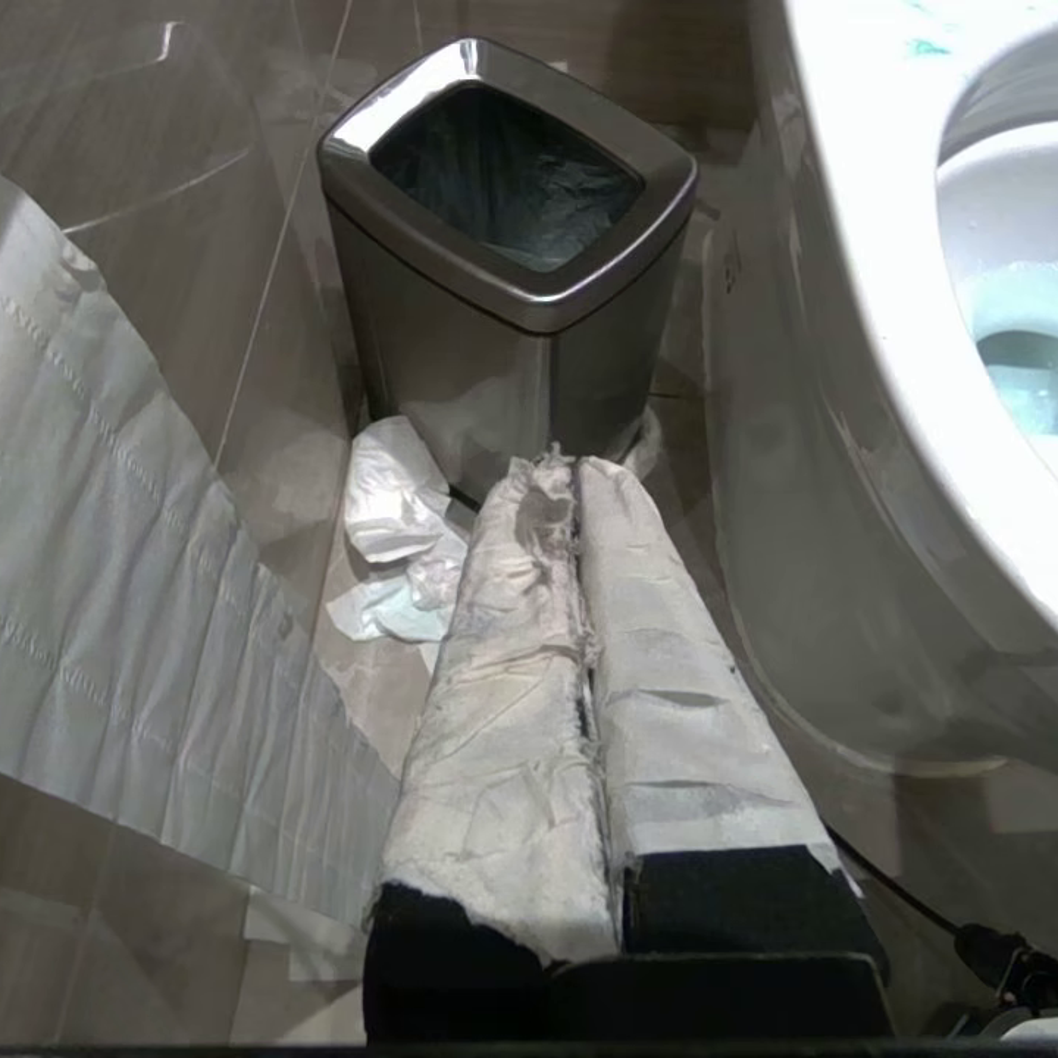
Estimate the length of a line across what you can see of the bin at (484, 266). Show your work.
True size: about 25.0 cm
Edges: (347, 296), (687, 223)
Apparent size = sqrt((687 - 347)^2 + (296 - 223)^2) = 348 px
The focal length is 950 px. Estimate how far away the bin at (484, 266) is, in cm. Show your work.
Distance = focal length * true size / apparent size = 950 * 25.0 / 348 = 68.2 cm
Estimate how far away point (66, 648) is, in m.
0.21
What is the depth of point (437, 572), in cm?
80.9
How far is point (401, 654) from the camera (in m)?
0.80
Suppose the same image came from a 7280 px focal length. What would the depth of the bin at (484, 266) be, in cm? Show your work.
Distance = focal length * true size / apparent size = 7280 * 25.0 / 348 = 523.0 cm
